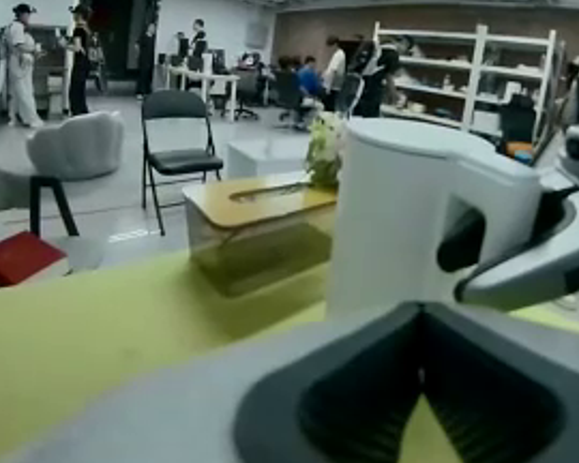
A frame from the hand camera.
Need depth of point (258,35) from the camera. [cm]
Around 517.4 centimetres.

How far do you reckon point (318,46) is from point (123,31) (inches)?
Approximately 138.9 inches.

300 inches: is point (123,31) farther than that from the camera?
nope

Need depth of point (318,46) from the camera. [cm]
I'd estimate 515.1 centimetres.

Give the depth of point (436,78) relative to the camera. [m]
Around 3.928 metres.

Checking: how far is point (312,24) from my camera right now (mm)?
It's 5177 millimetres away.

